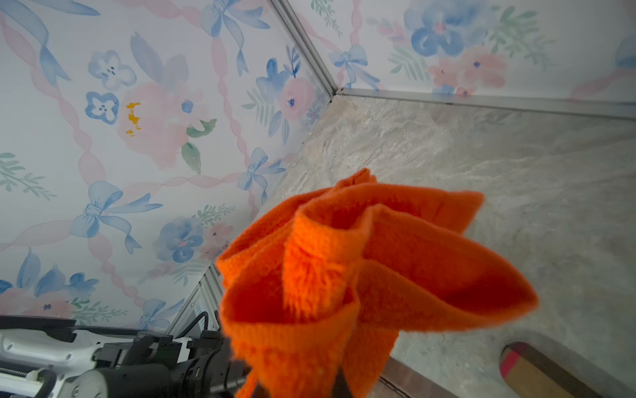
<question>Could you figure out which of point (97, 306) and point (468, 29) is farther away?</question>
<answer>point (97, 306)</answer>
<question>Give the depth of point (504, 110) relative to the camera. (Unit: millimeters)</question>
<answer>438</answer>
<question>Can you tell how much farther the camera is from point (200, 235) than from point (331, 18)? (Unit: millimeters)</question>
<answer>150</answer>
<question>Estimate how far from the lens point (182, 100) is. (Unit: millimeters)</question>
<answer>561</answer>
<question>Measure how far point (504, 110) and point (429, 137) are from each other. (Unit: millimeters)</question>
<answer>135</answer>
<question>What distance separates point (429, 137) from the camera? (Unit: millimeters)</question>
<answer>507</answer>
